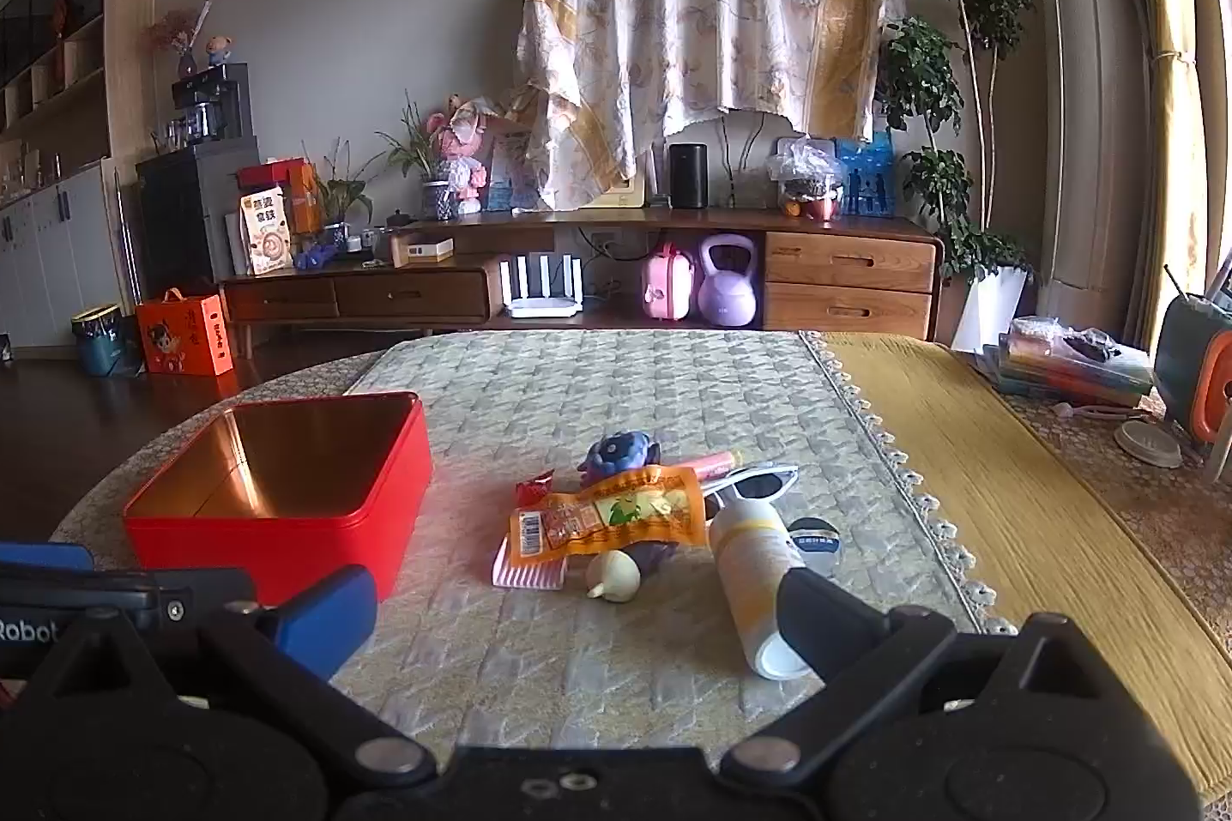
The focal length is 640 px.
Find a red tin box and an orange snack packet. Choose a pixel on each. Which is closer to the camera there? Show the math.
Red tin box: at (295, 489), depth ≈ 49.4 cm
Orange snack packet: at (643, 504), depth ≈ 39.1 cm
Comparison: 39.1 < 49.4
Answer: orange snack packet
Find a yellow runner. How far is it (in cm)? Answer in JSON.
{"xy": [1048, 547], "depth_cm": 35.2}
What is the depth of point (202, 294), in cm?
225.1
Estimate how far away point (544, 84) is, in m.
1.77
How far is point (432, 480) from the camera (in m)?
0.49
